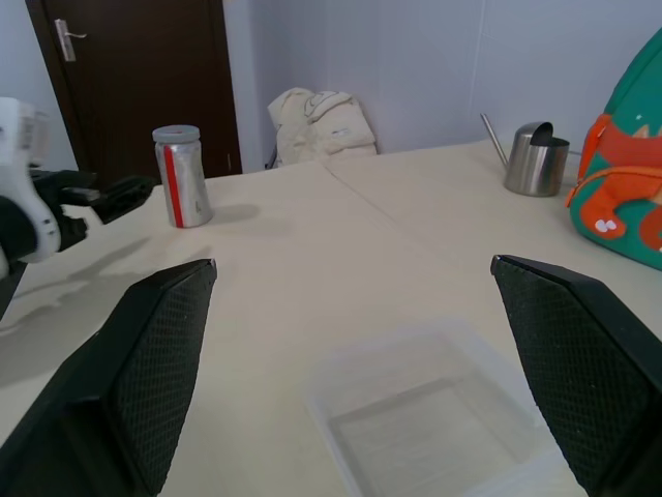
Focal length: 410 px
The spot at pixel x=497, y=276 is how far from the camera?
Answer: 10.2 cm
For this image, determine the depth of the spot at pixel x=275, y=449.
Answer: 22.8 cm
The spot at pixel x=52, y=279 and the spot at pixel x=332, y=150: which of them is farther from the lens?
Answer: the spot at pixel x=332, y=150
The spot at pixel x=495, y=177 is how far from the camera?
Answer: 66.1 cm
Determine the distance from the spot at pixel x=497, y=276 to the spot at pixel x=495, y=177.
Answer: 61.7 cm
